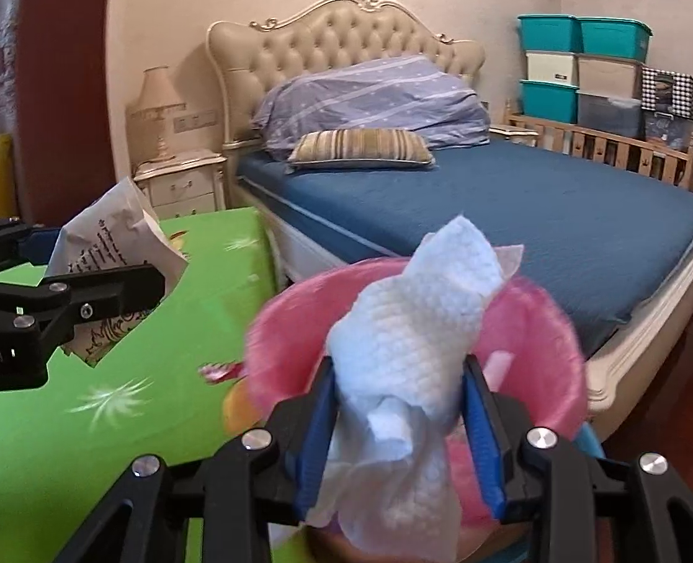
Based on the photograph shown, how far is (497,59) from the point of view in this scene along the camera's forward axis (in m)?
2.70

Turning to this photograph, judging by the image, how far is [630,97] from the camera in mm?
2007

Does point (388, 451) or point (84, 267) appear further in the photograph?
point (84, 267)

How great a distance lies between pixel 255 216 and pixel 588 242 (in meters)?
0.72

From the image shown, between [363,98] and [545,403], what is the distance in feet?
5.88

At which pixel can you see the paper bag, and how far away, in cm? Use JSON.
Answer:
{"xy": [111, 243], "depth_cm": 13.5}

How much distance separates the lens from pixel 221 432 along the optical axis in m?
0.22

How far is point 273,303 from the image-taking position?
294 millimetres

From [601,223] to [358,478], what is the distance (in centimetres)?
105.5

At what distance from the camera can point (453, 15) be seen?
7.733ft

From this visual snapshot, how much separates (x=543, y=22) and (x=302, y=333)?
11.380ft

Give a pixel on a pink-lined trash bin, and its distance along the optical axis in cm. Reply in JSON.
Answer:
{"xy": [532, 323], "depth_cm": 27.9}

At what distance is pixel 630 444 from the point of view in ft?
2.94

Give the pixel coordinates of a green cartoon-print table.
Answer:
[59, 391]

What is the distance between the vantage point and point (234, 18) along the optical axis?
5.682ft

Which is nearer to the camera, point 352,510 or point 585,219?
point 352,510

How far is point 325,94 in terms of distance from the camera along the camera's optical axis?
167.6 centimetres

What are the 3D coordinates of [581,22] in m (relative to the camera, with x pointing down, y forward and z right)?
(-2.112, 2.109, 1.802)

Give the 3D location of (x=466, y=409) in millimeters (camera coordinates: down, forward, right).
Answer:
(36, 99, 33)

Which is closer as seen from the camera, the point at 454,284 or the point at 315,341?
the point at 454,284
